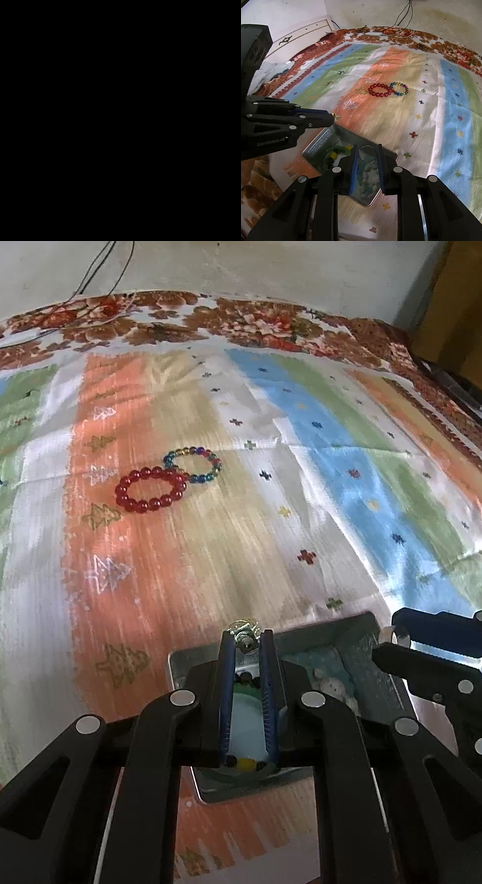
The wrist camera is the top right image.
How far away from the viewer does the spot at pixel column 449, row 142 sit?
Around 22.2 cm
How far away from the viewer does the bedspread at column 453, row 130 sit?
Around 23.9 cm
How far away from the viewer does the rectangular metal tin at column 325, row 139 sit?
Around 21.9 cm
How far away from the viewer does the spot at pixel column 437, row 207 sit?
Around 3.8 cm
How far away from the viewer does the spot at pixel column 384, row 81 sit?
Around 38.7 cm
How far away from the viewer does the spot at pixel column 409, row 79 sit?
Around 37.8 cm
